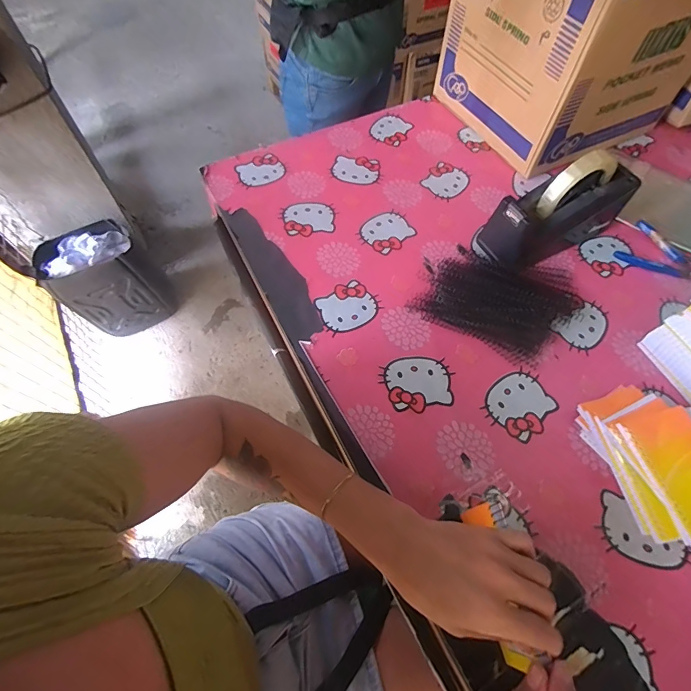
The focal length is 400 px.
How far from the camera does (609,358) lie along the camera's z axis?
0.514 meters

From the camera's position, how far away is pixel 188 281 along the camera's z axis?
1699 mm

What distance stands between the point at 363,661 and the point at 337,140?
2.614 ft

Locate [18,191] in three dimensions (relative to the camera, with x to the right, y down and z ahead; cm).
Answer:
(-100.1, -47.2, 122.9)

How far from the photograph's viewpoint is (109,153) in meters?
2.154

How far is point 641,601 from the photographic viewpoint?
0.383 metres

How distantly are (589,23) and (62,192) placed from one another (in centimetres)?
145.3

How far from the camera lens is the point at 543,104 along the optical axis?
0.590 meters

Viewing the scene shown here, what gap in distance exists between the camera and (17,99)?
103.9 centimetres

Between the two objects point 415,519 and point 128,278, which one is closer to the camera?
point 415,519

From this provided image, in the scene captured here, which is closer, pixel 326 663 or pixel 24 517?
pixel 24 517

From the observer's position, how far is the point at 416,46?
1832 mm

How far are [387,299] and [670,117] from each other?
2.280 ft

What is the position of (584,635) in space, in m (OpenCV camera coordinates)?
(0.226, 0.275, 0.369)

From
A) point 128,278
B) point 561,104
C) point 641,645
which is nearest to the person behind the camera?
point 641,645

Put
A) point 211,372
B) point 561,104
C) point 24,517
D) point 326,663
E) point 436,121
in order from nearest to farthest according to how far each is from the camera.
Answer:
1. point 24,517
2. point 326,663
3. point 561,104
4. point 436,121
5. point 211,372

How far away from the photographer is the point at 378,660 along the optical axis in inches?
18.67

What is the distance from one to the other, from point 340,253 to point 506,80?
1.274 feet

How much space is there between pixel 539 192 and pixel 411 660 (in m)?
0.627

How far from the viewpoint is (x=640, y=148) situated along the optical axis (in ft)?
2.383

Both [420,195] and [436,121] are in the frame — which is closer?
[420,195]

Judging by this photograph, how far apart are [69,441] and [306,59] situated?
889 mm

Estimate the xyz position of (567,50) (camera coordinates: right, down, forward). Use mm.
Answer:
(299, -396, 536)
